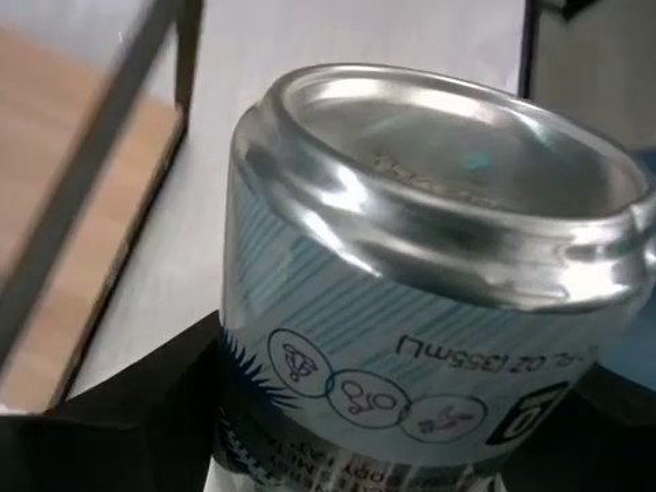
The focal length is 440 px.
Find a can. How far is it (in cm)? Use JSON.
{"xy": [417, 301], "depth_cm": 5.3}
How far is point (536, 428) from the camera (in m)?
0.070
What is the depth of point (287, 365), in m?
0.066
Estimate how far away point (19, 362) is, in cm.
24.0
